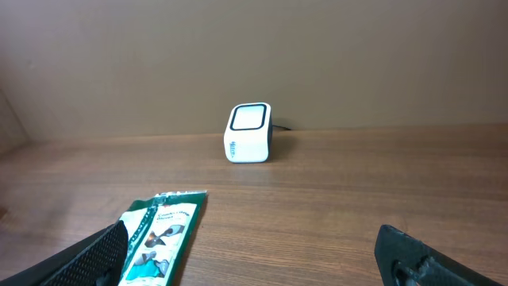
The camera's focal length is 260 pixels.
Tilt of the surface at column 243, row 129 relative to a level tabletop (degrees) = 19
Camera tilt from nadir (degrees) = 65
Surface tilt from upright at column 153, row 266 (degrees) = 87
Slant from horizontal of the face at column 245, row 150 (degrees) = 87
